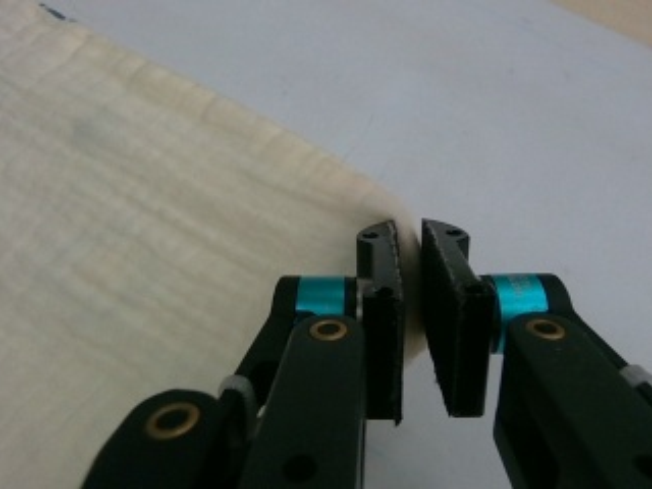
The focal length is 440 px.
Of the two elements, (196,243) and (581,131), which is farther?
(581,131)

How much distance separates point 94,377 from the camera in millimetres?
131

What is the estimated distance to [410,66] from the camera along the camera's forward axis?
183 mm

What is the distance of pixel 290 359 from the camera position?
62 millimetres

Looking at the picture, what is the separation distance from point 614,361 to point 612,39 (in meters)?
0.185

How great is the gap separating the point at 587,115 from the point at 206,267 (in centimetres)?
15.5

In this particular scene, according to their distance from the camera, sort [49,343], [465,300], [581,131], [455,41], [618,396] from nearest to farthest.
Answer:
1. [618,396]
2. [465,300]
3. [49,343]
4. [581,131]
5. [455,41]

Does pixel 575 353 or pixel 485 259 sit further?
pixel 485 259

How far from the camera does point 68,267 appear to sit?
14.6 cm

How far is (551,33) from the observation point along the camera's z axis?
190 millimetres

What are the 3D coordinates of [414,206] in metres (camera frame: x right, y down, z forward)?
(0.031, -0.013, 0.152)

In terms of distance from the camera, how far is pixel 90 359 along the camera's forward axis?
133 millimetres

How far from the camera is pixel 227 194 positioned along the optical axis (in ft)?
0.456

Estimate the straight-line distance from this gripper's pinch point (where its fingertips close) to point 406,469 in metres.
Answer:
0.053

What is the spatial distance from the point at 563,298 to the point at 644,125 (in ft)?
0.443

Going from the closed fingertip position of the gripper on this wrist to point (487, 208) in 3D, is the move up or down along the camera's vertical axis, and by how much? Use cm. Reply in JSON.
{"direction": "up", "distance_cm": 1.9}

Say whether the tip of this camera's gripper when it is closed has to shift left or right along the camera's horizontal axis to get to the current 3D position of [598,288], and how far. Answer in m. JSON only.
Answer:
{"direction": "right", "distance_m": 0.069}

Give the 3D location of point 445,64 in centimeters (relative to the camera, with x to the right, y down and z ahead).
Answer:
(5.1, -7.6, 18.3)

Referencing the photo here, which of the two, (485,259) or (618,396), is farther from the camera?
(485,259)

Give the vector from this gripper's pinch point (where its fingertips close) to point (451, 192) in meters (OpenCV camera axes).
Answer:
(0.026, -0.025, 0.043)

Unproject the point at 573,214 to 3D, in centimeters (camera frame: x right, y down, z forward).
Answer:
(8.6, -1.0, 14.8)

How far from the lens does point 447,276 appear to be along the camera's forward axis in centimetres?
8.1

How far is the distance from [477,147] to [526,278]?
0.313ft

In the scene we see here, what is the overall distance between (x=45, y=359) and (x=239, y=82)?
11.9 centimetres

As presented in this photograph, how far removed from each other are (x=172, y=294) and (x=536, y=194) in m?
0.124

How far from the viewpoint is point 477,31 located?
0.629 feet

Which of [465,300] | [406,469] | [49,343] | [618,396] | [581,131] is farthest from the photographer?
[581,131]
